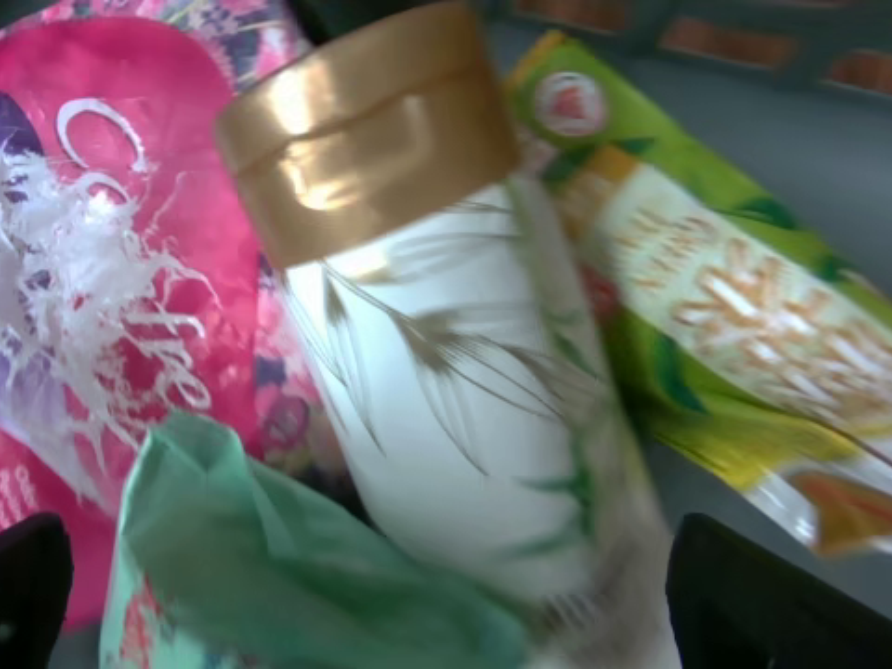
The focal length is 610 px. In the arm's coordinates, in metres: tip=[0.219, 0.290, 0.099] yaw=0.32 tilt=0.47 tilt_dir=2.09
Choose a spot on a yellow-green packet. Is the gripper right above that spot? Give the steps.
Yellow-green packet: pixel (785, 378)
Spot straight below the gripper: (356, 535)
Error right in the image ~ 0.082 m
Error up in the image ~ 0.026 m
Image right, in the arm's axes = (cos(yaw), sin(yaw)) = (cos(0.32), sin(0.32)) = (0.949, 0.315)
Image up, in the arm's axes = (-sin(yaw), cos(yaw)) = (-0.315, 0.949)
Move = error right * image right + error up * image up = 0.082 * (0.949, 0.315) + 0.026 * (-0.315, 0.949) = (0.070, 0.051) m
Goal = tip + move = (0.219, 0.290) + (0.070, 0.051) = (0.289, 0.341) m
Distance to move = sqrt(0.070**2 + 0.051**2) = 0.087 m
Lined up (within 0.02 m)? 0.087 >= 0.02, so no
